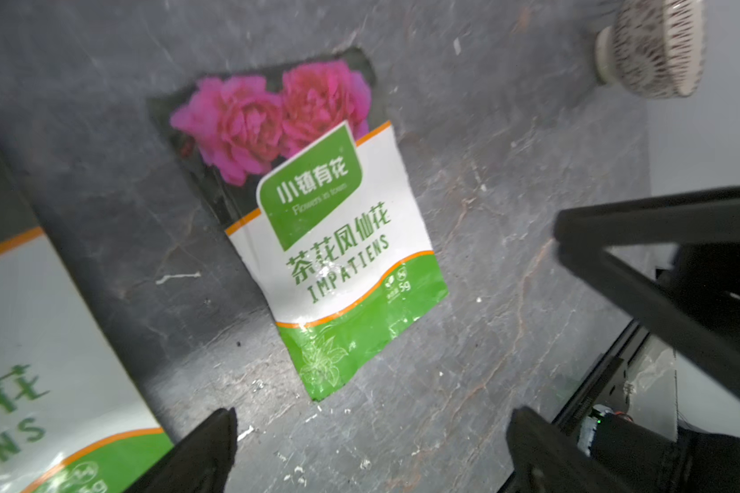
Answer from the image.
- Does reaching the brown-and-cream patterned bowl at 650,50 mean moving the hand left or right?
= right
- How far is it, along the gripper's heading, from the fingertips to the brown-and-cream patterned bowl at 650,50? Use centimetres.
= 22.6
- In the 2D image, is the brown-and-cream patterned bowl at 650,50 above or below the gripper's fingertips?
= above
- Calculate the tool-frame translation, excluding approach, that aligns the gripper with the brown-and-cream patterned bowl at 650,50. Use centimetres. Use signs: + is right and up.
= 23.1, 11.3
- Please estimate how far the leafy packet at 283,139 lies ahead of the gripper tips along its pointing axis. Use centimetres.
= 8.0
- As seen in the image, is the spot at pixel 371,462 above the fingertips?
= no
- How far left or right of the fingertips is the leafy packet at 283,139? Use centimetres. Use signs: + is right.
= -4.0
